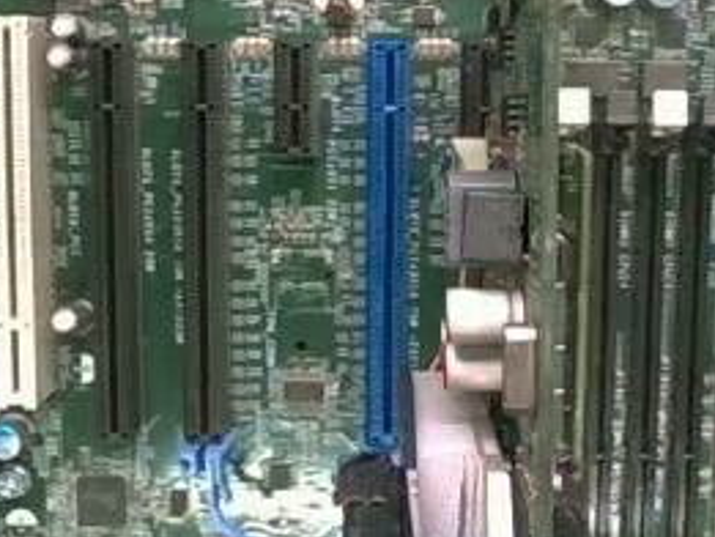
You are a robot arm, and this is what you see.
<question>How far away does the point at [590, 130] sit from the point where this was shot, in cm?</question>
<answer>22.8 centimetres</answer>
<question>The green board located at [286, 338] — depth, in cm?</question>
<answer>24.9 centimetres</answer>
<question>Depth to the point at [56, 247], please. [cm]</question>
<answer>24.6 centimetres</answer>
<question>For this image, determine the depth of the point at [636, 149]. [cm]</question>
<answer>23.2 centimetres</answer>
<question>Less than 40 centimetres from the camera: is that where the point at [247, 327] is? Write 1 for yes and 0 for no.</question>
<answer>1</answer>
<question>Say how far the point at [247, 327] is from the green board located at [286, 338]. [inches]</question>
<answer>0.4 inches</answer>
